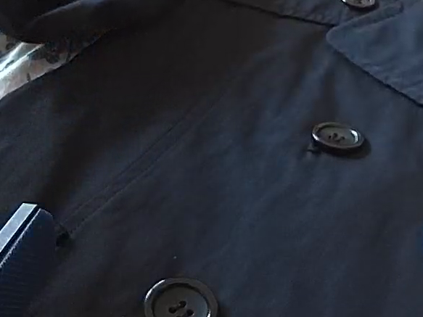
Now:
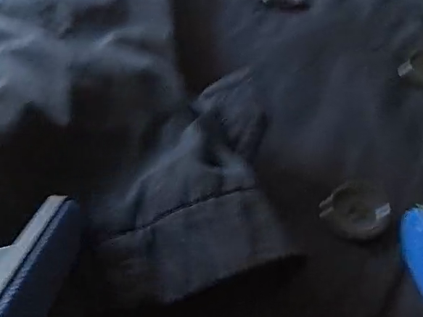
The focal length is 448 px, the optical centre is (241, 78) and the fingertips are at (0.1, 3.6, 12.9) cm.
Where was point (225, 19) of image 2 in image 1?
[264, 170]
